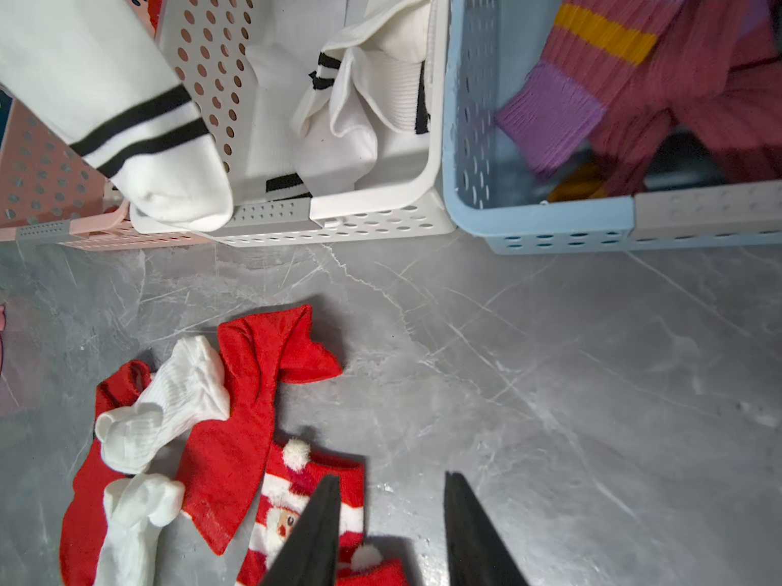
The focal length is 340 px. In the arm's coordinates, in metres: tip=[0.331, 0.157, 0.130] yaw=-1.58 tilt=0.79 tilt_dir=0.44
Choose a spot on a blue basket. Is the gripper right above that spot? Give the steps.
Blue basket: pixel (697, 211)
Going straight down, the gripper lands at: (466, 435)
Error right in the image ≈ 0.092 m
Error up in the image ≈ 0.077 m
Image right, in the arm's axes = (cos(yaw), sin(yaw)) = (cos(-1.58), sin(-1.58)) = (-0.009, -1.000)
Image up, in the arm's axes = (-sin(yaw), cos(yaw)) = (1.000, -0.009)
Move = error right * image right + error up * image up = 0.092 * (-0.009, -1.000) + 0.077 * (1.000, -0.009) = (0.076, -0.093) m
New position = tip + move = (0.331, 0.157) + (0.076, -0.093) = (0.407, 0.064) m
Length of the move = sqrt(0.076^2 + (-0.093)^2) = 0.120 m
Lined up (within 0.02 m)? 0.120 >= 0.02, so no
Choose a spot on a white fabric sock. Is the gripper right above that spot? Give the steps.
White fabric sock: pixel (184, 397)
Going straight down, the gripper lands at: (466, 435)
Error right in the image ≈ -0.205 m
Error up in the image ≈ 0.016 m
Image right, in the arm's axes = (cos(yaw), sin(yaw)) = (cos(-1.58), sin(-1.58)) = (-0.009, -1.000)
Image up, in the arm's axes = (-sin(yaw), cos(yaw)) = (1.000, -0.009)
Move = error right * image right + error up * image up = -0.205 * (-0.009, -1.000) + 0.016 * (1.000, -0.009) = (0.018, 0.205) m
New position = tip + move = (0.331, 0.157) + (0.018, 0.205) = (0.349, 0.362) m
Length of the move = sqrt(0.018^2 + 0.205^2) = 0.206 m
Lined up (within 0.02 m)? 0.206 >= 0.02, so no
